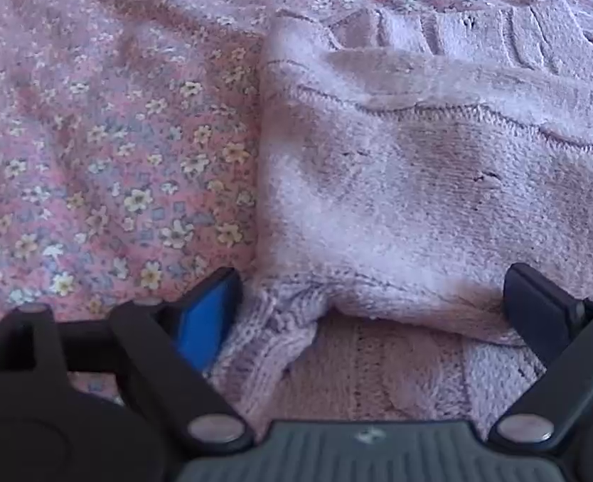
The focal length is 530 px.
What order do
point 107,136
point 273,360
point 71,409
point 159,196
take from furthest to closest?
1. point 107,136
2. point 159,196
3. point 273,360
4. point 71,409

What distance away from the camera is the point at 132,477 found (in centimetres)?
5.6

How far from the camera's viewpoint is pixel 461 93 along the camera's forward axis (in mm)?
188

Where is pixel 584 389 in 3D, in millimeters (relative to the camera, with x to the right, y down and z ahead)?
(40, 23, 67)

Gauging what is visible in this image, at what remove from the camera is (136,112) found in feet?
0.76

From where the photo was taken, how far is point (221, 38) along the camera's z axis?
270mm

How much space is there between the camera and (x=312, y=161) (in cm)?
17.7

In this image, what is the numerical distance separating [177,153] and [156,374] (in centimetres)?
14.4

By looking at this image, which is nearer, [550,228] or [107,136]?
[550,228]

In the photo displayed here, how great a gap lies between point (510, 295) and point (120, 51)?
9.71 inches

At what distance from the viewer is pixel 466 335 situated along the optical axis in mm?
143

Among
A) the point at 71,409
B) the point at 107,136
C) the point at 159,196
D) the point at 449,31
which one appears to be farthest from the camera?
the point at 449,31

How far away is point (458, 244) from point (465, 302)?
0.02 meters

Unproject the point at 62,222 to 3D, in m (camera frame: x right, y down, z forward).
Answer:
(-0.088, -0.004, 0.185)

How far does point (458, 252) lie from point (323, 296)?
45 mm

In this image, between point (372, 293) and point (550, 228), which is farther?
point (550, 228)

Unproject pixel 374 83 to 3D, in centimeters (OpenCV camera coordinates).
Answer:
(3.1, -6.4, 20.6)

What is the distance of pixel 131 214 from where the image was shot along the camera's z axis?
0.612 ft

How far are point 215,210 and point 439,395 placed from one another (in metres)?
0.10

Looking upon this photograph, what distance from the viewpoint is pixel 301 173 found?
17.4cm

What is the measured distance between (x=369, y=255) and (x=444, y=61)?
0.383 feet

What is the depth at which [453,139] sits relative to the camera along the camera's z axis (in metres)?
0.17

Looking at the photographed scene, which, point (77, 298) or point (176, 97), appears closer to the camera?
point (77, 298)
